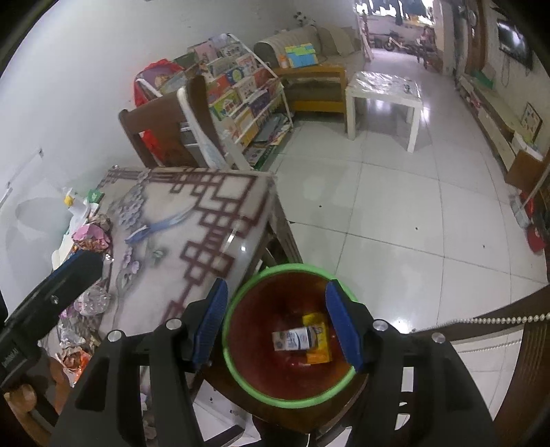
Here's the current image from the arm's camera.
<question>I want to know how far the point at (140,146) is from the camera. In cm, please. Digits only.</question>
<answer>58.2</answer>
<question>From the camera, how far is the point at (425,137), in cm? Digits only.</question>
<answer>136.8</answer>
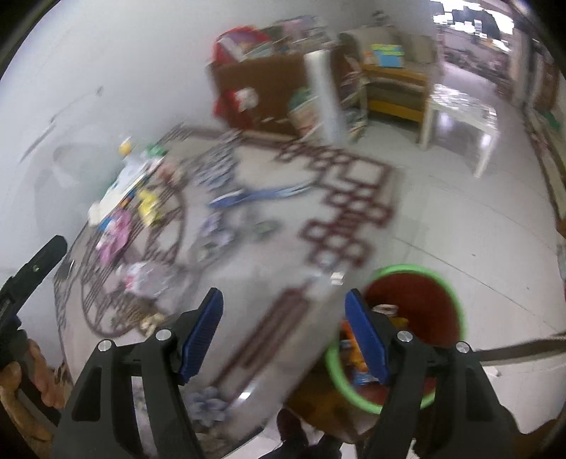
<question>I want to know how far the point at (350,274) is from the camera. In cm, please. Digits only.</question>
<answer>28.1</answer>
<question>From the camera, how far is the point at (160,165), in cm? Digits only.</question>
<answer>60.2</answer>
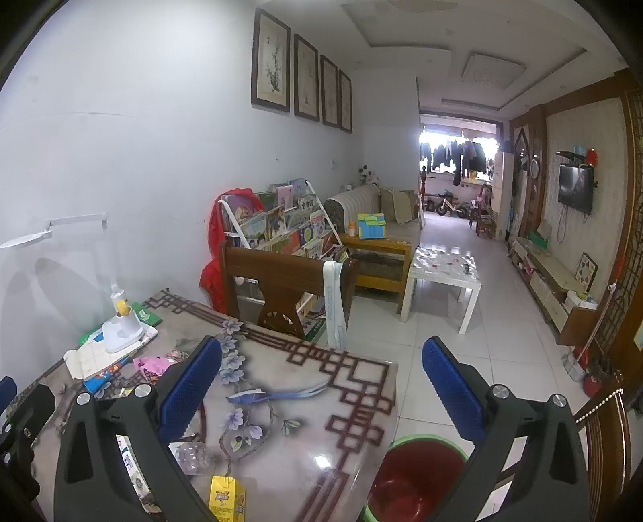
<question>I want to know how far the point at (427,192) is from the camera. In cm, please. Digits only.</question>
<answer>530.1</answer>
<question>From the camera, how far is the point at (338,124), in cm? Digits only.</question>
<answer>231.9</answer>
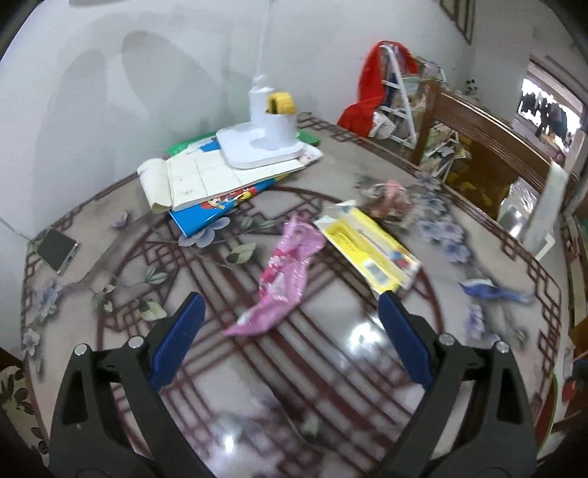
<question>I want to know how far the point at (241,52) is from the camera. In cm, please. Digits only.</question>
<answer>42.1</answer>
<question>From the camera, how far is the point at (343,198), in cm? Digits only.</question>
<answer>36.1</answer>
